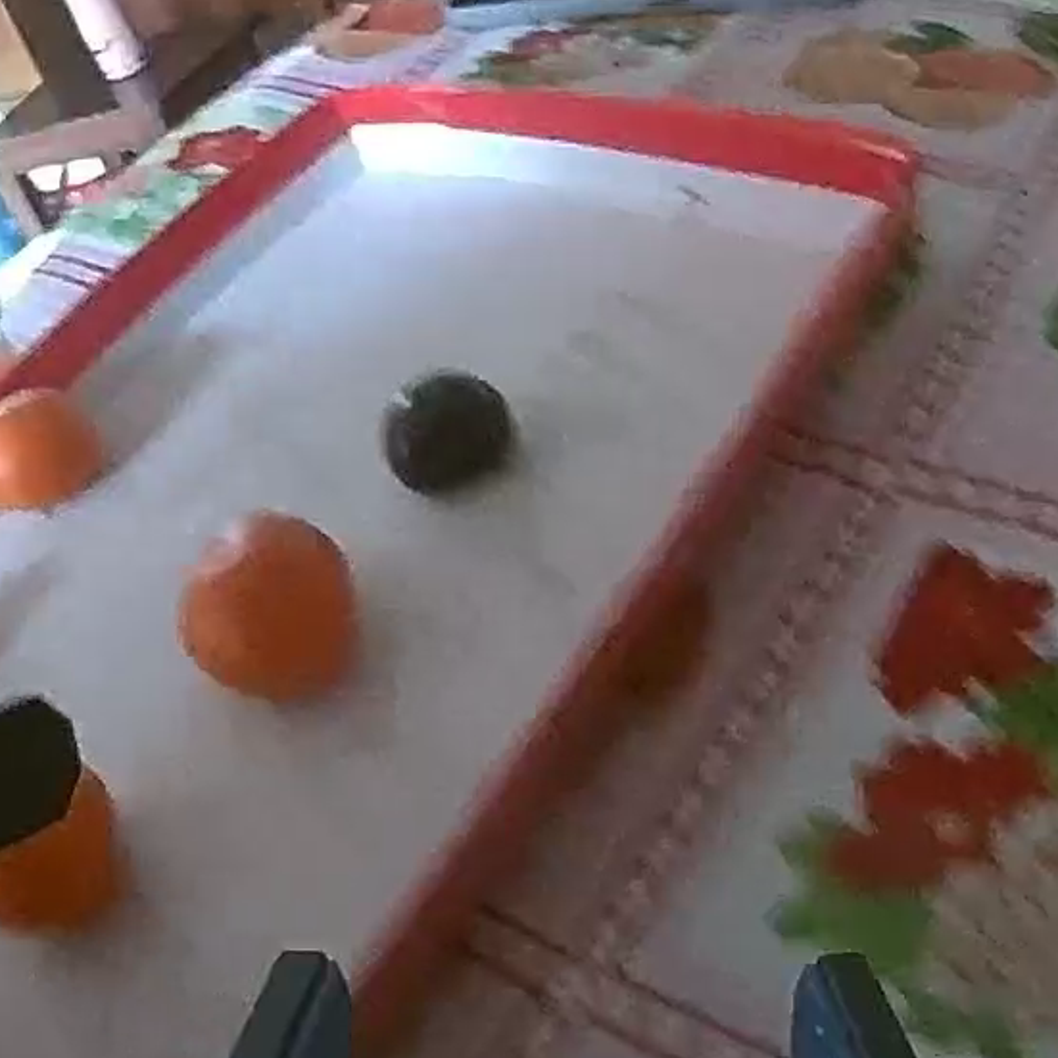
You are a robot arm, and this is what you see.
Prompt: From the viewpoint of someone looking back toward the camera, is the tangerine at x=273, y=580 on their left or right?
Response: right

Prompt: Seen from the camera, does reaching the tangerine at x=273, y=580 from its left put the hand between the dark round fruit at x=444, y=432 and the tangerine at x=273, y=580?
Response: no

